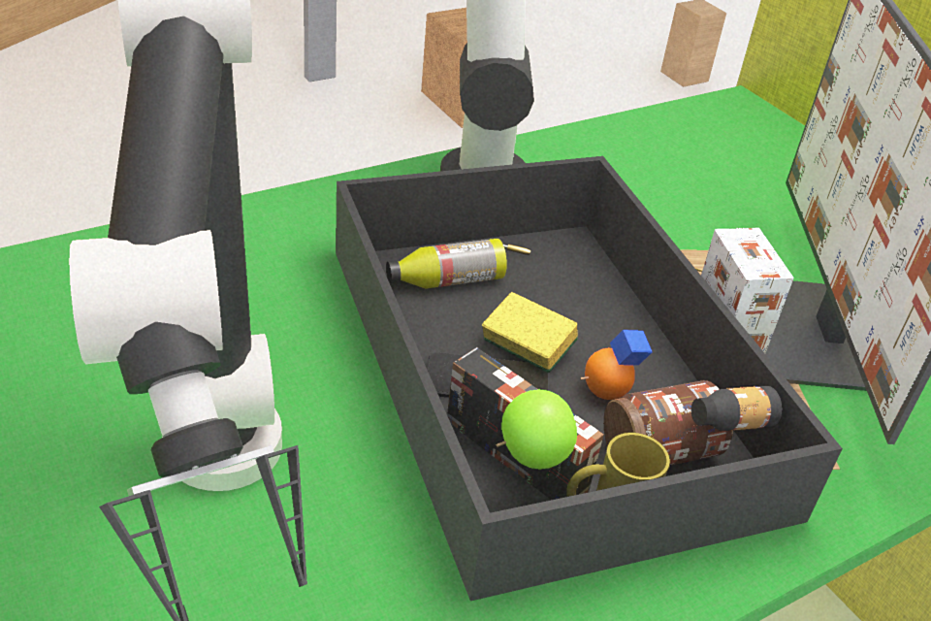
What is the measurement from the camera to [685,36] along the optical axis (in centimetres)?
390.8

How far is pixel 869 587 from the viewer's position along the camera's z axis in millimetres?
2046

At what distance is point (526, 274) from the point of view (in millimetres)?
1427

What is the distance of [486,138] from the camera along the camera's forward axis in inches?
59.43

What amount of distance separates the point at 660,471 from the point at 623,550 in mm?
92

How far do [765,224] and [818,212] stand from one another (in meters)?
0.195

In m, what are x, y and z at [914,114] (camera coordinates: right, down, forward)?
(0.510, -0.223, 1.135)

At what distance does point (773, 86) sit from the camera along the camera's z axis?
1.917 meters

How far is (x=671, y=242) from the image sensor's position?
4.312 feet

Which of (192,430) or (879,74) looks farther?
(879,74)

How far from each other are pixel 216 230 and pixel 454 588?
424 millimetres

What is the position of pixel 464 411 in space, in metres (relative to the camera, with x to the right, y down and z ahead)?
(-0.002, 0.117, 1.151)

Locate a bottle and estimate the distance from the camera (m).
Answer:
[450, 264], 1.350 m

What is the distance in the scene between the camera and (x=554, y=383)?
1253mm

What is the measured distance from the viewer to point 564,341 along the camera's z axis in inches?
49.29

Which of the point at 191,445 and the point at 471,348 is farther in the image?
the point at 471,348

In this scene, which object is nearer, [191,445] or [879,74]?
[191,445]

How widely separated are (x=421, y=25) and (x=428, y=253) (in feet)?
10.142
